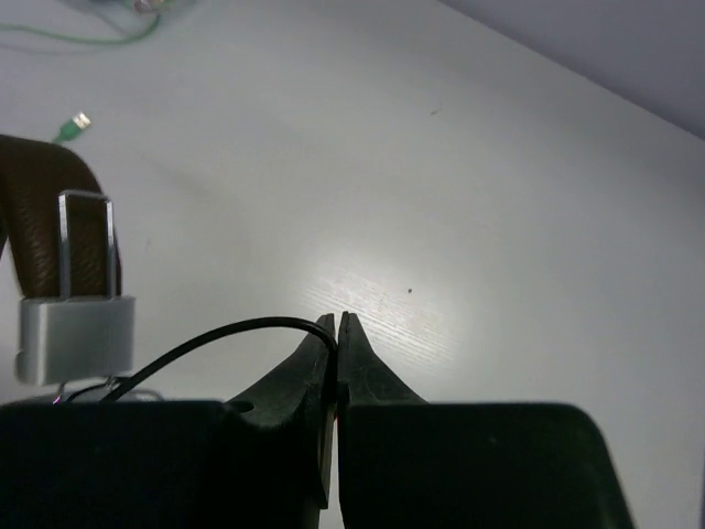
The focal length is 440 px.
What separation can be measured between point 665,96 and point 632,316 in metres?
0.34

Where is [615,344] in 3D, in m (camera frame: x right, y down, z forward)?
(0.310, 0.091, 0.514)

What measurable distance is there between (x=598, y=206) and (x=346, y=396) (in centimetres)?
59.7

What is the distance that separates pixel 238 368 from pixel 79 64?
0.38 m

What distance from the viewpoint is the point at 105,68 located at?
1.593ft

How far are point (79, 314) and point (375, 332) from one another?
1.127 ft

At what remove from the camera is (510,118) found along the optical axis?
585 mm

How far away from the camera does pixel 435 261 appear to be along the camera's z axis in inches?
19.63

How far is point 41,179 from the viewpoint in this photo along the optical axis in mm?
151

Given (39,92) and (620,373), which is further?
(620,373)

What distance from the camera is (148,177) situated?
0.46m

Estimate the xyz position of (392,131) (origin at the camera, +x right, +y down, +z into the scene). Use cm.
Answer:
(4.7, -16.9, 54.0)

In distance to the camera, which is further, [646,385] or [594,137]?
[594,137]

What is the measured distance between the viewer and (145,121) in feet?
1.56

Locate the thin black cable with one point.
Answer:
[220, 333]

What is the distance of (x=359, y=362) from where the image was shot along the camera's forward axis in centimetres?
10.0

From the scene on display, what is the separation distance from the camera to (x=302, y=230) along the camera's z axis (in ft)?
1.57

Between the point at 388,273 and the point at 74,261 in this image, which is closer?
the point at 74,261
